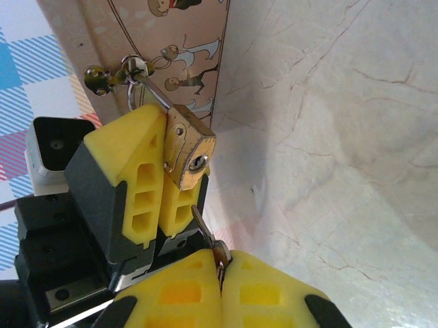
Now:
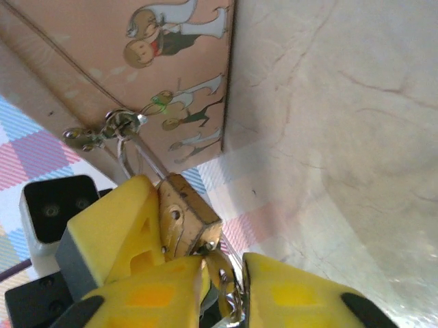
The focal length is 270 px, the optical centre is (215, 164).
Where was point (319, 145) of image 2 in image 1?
[328, 134]
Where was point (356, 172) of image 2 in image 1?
[362, 153]
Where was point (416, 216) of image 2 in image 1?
[412, 183]
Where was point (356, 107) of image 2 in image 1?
[366, 98]
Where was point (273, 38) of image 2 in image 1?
[294, 44]
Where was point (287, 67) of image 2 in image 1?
[305, 68]
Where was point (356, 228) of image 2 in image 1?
[357, 205]
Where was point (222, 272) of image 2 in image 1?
moved
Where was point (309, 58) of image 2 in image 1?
[327, 60]
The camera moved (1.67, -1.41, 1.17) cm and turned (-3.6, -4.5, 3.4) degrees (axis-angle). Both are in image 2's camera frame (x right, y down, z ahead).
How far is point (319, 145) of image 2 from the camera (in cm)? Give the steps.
Same point in image 1: (328, 134)
Lens distortion: small
Corrected for the turn = (328, 134) rotated by (3.6, 4.5, -3.4) degrees = (352, 108)
Parallax in y = 108 - 145 = -37 px
Pixels from centre = 108 - 164 = -56 px
Depth = (focal length * move down - pixels from centre * move ahead) / parallax = (270 * (-1.41) - (-56) * 1.17) / (-37) = (-380.7 - (-65.52)) / (-37) = -315.18 / (-37) = 8.5 cm
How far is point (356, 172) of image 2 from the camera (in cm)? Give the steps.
Same point in image 1: (362, 153)
Lens distortion: small
Corrected for the turn = (362, 153) rotated by (3.6, 4.5, -3.4) degrees = (390, 125)
Parallax in y = 125 - 172 = -47 px
Pixels from centre = 125 - 164 = -39 px
Depth = (focal length * move down - pixels from centre * move ahead) / parallax = (270 * (-1.41) - (-39) * 1.17) / (-47) = (-380.7 - (-45.63)) / (-47) = -335.07 / (-47) = 7.1 cm
